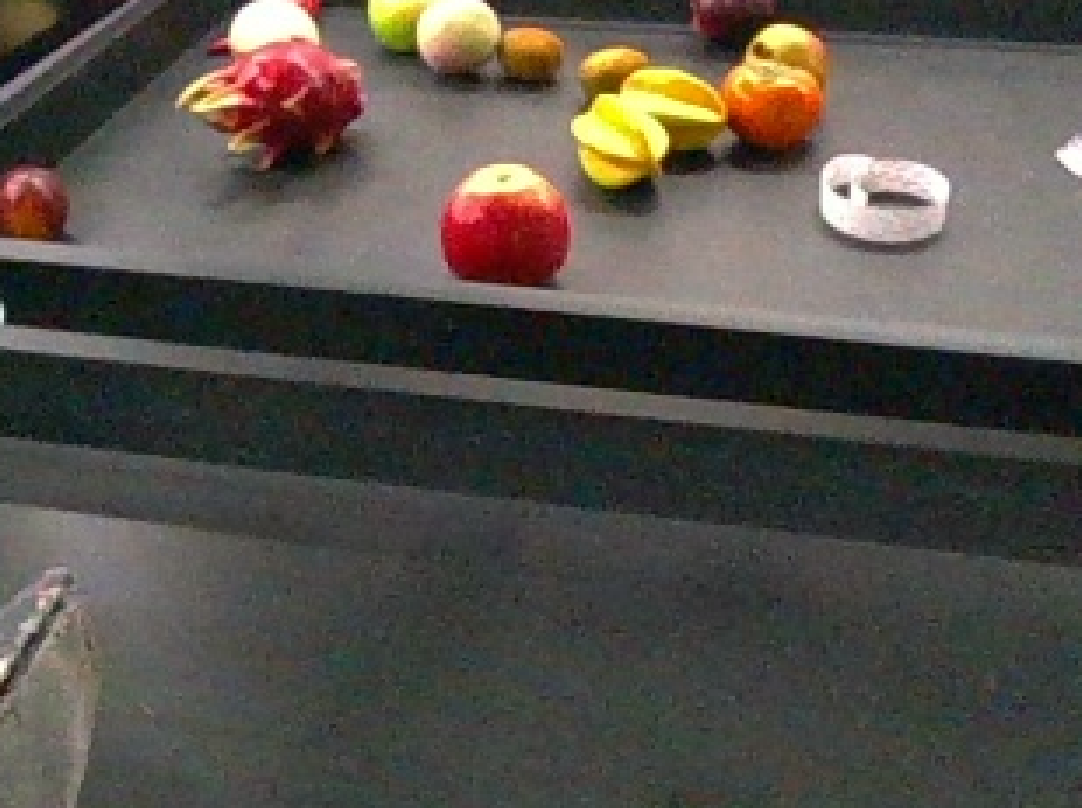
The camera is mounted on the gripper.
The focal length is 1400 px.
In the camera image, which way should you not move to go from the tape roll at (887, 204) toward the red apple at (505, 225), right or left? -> Right.
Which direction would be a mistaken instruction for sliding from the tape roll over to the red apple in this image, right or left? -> Right.
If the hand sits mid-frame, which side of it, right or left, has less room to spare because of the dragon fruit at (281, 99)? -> Left.
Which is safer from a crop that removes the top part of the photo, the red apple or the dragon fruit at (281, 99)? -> The red apple.
